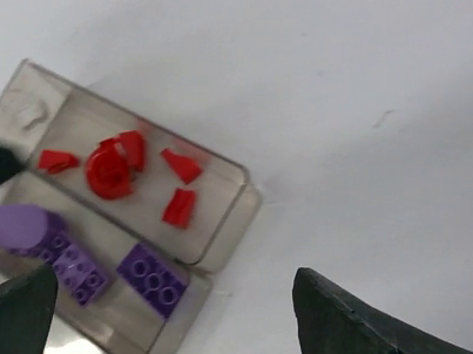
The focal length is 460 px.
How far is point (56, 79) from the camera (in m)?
0.400
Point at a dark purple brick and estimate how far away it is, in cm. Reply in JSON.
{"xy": [147, 273], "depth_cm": 36.1}
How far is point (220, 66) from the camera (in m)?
0.408
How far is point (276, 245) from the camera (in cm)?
35.8
